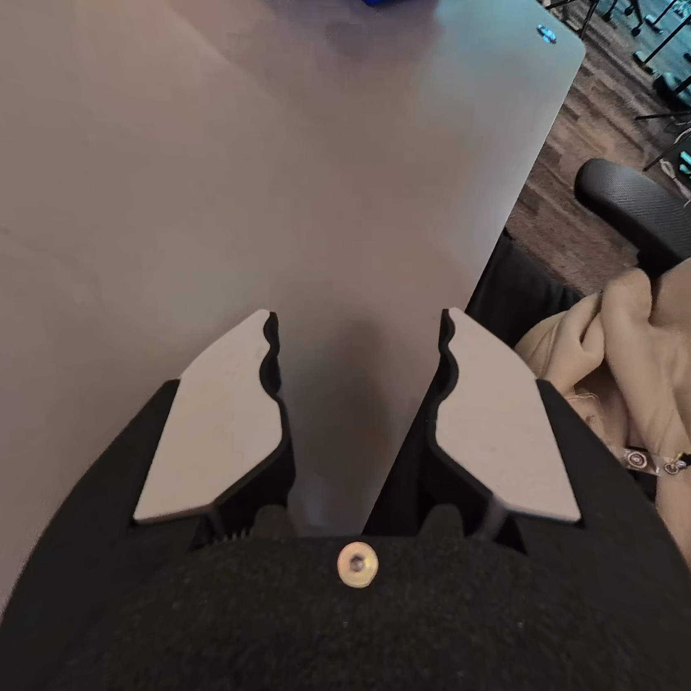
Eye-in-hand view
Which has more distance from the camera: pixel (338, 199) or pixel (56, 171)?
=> pixel (338, 199)
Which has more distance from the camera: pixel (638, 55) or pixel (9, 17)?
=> pixel (638, 55)
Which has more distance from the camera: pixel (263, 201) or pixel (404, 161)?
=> pixel (404, 161)
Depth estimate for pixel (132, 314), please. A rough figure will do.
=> ~16 centimetres
